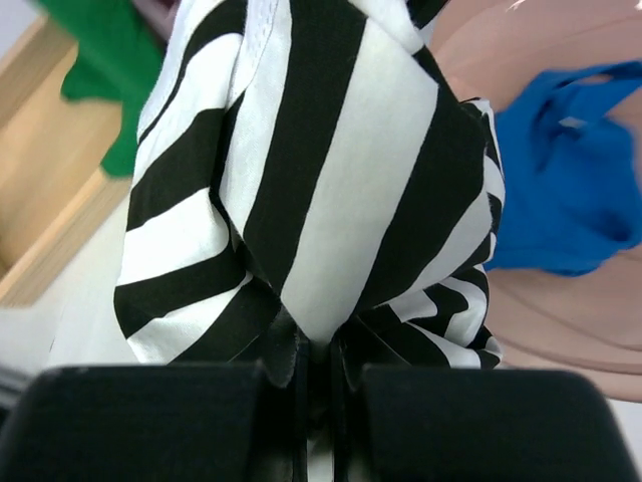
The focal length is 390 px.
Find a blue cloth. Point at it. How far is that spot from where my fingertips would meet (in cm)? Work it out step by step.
Where the fingertips would meet: pixel (320, 296), depth ~ 14.9 cm
Blue cloth: pixel (574, 201), depth ~ 37.7 cm
Ahead = object depth - fingertip depth = 37.7 - 14.9 = 22.8 cm
Right of the fingertips ~ 24.3 cm
Down from the fingertips ~ -6.2 cm
Total distance = sqrt(ahead**2 + right**2 + down**2) = sqrt(22.8**2 + 24.3**2 + (-6.2)**2) = 33.9 cm
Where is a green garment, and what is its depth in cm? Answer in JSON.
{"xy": [127, 50], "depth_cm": 29.7}
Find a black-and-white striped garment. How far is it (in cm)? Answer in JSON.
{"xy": [317, 181], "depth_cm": 8.2}
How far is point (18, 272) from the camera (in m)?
0.465
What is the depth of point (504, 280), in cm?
42.7
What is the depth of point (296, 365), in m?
0.082
